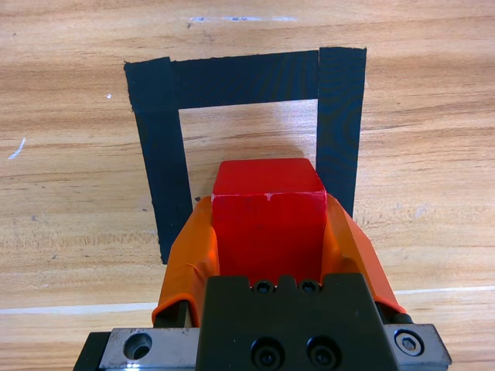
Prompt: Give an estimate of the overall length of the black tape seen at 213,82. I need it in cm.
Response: about 6.2 cm

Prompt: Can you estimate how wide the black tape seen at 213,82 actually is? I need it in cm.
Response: about 1.9 cm

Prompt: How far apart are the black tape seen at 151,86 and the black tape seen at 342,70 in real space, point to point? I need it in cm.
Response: about 8.3 cm

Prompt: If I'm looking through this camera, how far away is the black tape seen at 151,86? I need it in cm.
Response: about 13.2 cm

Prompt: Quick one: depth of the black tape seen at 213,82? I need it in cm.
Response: about 13.2 cm

